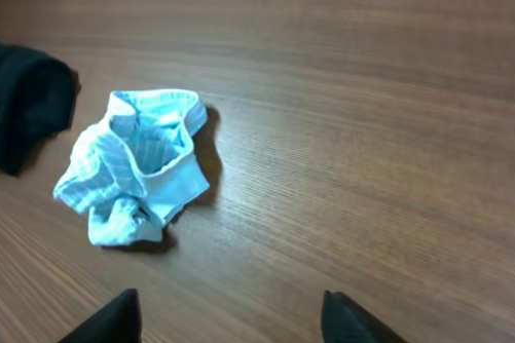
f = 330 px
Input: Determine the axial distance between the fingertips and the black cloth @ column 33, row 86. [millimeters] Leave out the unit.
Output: 351
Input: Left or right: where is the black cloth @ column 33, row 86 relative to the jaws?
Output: left
